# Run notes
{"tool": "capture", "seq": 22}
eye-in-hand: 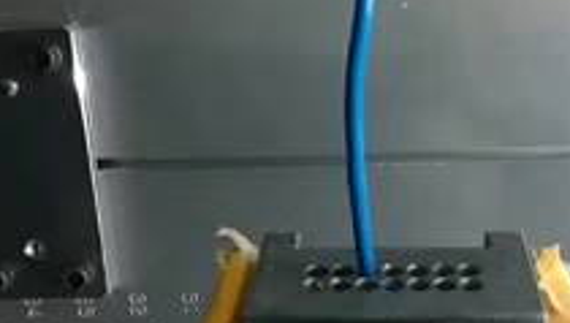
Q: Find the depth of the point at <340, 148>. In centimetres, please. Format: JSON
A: {"answer_cm": 28.9}
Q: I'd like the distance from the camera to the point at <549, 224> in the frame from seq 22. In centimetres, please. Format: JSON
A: {"answer_cm": 28.5}
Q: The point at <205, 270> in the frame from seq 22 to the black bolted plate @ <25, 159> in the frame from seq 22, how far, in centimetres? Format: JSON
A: {"answer_cm": 7.4}
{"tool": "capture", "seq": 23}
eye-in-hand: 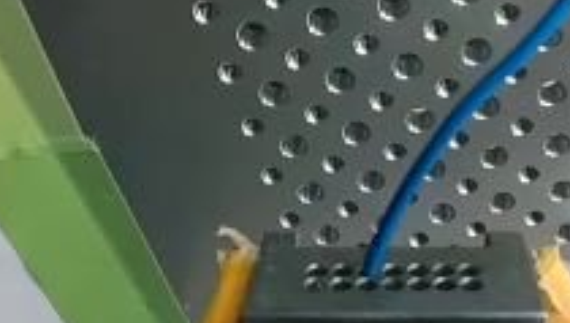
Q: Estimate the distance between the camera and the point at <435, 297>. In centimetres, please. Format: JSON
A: {"answer_cm": 11.2}
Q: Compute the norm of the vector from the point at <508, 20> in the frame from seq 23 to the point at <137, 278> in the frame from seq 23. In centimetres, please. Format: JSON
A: {"answer_cm": 15.9}
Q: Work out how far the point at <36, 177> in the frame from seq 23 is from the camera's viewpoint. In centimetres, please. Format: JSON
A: {"answer_cm": 27.0}
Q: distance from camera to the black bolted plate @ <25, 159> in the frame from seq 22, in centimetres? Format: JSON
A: {"answer_cm": 30.3}
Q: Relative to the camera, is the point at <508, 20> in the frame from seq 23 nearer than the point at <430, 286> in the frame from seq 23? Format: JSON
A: {"answer": false}
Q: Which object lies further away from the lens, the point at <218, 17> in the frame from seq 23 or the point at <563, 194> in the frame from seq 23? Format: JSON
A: {"answer": "point at <563, 194> in the frame from seq 23"}
